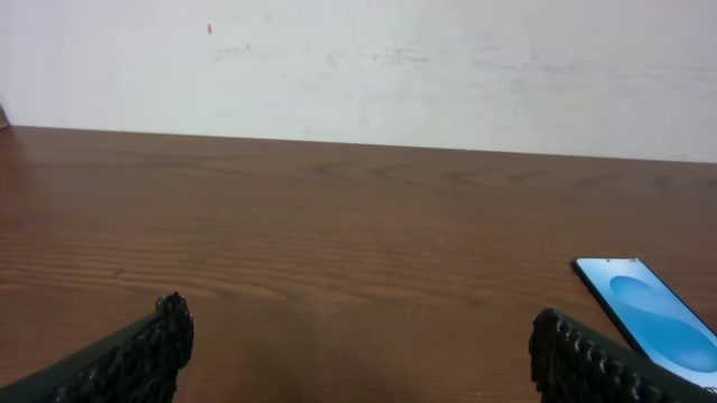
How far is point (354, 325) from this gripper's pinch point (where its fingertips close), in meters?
0.21

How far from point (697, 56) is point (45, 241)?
881mm

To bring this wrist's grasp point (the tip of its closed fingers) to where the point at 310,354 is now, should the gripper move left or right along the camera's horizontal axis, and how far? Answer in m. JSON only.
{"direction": "left", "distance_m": 0.037}

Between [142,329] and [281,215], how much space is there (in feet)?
1.13

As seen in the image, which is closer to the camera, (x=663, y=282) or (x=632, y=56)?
(x=663, y=282)

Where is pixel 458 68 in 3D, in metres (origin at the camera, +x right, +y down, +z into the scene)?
(0.148, -0.202, 0.551)

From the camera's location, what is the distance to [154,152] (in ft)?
1.78

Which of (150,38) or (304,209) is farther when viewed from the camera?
(150,38)

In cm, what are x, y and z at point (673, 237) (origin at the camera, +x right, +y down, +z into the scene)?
(37.6, 4.3, 43.3)

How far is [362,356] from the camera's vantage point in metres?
0.27

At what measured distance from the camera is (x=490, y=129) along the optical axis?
60.1 centimetres

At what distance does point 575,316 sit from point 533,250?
0.295ft

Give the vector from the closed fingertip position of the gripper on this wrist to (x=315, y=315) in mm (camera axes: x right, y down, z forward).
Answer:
(-37, 61, 208)

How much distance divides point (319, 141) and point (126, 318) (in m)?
0.39

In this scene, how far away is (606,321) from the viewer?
0.32 meters

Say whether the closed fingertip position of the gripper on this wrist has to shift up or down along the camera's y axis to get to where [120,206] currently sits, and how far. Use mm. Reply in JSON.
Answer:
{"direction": "up", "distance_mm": 29}

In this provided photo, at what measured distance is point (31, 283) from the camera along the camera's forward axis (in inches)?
12.32

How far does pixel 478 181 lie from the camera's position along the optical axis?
1.717 ft

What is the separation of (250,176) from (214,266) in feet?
0.59

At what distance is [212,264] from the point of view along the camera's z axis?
34.7 centimetres

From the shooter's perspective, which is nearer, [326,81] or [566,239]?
[566,239]

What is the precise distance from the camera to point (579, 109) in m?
0.58

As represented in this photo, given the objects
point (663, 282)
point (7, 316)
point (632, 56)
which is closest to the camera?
point (7, 316)

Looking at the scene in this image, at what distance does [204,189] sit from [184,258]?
13.3 cm

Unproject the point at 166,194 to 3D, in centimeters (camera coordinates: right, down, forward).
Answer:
(-24.1, -1.0, 44.8)

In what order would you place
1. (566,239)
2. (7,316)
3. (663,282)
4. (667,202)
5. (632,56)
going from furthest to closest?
(632,56)
(667,202)
(566,239)
(663,282)
(7,316)

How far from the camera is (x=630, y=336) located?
293mm
